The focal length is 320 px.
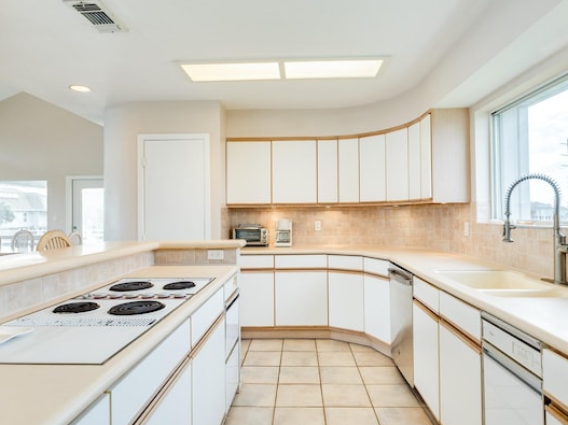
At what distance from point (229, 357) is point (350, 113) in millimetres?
2795

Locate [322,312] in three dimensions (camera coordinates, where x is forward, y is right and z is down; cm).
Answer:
(326, 39, 101)

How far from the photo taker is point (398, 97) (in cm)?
325

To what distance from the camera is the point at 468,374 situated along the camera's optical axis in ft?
4.90

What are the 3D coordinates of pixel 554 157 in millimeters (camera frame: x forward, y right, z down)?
(1957, 1656, -337)

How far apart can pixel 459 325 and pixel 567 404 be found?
2.13ft

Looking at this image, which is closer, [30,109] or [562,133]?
[562,133]

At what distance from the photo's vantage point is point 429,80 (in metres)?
2.70

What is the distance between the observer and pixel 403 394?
2270mm

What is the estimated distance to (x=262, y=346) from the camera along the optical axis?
123 inches

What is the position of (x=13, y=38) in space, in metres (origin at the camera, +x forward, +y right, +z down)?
(2.18, -1.81, -1.17)

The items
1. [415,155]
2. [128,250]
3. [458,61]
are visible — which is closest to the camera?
[128,250]

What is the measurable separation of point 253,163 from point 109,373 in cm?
299

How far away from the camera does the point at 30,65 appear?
101 inches

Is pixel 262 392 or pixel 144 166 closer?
pixel 262 392

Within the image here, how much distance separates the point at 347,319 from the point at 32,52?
3.40 m

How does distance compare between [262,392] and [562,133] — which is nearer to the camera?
[562,133]

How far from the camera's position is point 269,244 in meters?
3.84

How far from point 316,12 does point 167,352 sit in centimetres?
194

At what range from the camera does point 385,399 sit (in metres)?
2.20

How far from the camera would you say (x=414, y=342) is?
220 centimetres

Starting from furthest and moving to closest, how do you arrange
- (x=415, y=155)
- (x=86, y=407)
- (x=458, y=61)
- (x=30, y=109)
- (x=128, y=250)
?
1. (x=30, y=109)
2. (x=415, y=155)
3. (x=458, y=61)
4. (x=128, y=250)
5. (x=86, y=407)

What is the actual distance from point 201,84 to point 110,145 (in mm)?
1303
